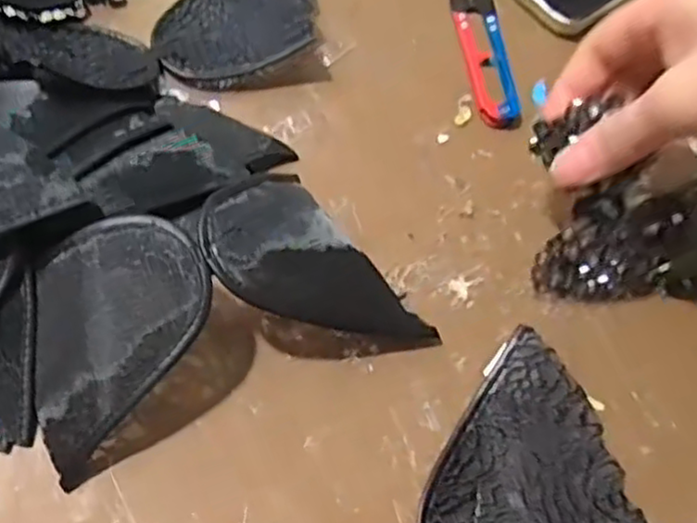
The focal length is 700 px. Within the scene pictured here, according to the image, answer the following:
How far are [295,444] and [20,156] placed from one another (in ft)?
0.590

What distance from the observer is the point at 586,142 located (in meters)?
0.326

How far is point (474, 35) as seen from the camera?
0.444 metres

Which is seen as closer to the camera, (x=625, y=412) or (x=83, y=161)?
(x=83, y=161)

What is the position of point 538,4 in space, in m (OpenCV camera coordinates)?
(0.105, -0.149, 0.453)

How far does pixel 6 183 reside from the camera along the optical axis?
289mm

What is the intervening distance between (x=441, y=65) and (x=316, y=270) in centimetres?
16.9

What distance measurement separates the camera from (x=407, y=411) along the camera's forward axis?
0.334m

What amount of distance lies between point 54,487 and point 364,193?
0.700 ft

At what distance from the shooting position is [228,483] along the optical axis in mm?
297

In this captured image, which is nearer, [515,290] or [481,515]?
[481,515]

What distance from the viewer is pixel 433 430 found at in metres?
0.331

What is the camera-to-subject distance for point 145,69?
14.88 inches

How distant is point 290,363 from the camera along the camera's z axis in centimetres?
33.0

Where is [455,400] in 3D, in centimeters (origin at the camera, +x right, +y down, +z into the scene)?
(4.7, 6.5, 33.9)

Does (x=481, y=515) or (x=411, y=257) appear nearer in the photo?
(x=481, y=515)

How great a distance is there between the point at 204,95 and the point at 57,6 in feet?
0.318

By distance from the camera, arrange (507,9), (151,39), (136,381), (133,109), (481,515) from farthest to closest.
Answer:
(507,9) > (151,39) > (133,109) > (481,515) > (136,381)

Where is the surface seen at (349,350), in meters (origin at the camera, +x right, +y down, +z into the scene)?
(-0.001, 0.043, 0.339)

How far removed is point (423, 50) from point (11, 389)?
0.300m

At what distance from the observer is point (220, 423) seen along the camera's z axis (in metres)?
0.308

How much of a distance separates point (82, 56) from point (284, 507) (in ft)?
0.849

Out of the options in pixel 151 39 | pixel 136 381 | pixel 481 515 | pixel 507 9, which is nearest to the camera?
pixel 136 381
